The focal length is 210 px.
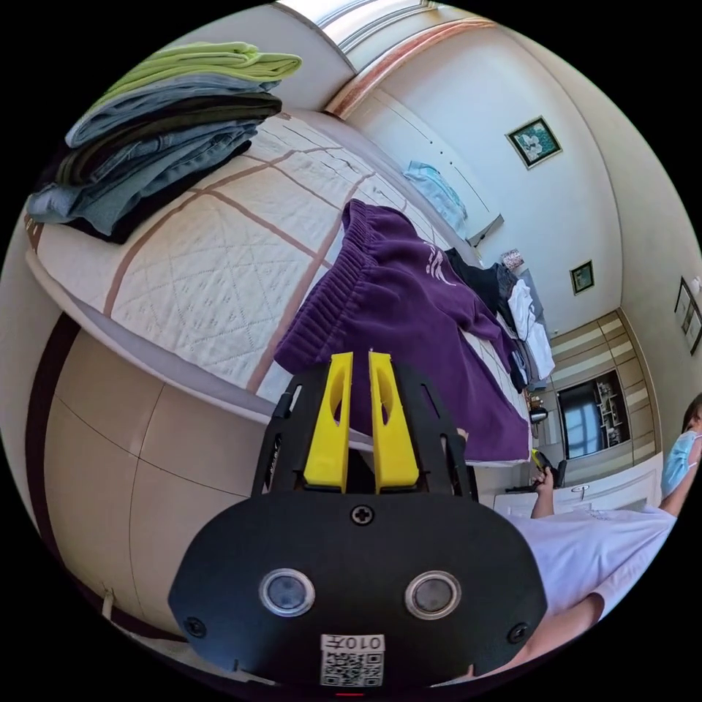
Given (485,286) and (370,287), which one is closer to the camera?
(370,287)

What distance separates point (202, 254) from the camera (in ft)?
0.548

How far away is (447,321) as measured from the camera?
36.7 cm

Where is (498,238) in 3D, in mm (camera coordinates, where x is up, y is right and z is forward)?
(1483, 1827, 1924)

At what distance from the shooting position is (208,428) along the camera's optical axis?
0.589m

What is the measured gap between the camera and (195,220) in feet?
0.535

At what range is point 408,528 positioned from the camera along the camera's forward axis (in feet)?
0.140

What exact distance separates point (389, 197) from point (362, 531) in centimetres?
89.7

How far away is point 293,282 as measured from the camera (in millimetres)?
229

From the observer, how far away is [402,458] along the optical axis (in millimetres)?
68

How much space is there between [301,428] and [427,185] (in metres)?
2.078

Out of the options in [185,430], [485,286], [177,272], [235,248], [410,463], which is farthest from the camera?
[485,286]

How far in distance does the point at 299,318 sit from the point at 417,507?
172mm

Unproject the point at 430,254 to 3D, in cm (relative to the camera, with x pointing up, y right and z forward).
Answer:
(23.3, 17.7, 41.4)

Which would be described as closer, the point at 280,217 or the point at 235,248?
the point at 235,248

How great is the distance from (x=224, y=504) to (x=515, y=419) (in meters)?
1.165

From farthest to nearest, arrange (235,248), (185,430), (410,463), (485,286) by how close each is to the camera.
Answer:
(485,286), (185,430), (235,248), (410,463)

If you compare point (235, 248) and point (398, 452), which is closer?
point (398, 452)

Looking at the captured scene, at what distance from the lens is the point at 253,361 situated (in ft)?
0.668

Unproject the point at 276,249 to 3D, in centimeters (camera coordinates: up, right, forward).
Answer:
(13.3, -9.3, 22.4)

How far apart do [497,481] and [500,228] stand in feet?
10.385

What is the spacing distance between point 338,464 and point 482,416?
519 millimetres

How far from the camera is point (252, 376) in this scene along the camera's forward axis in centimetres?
20.7
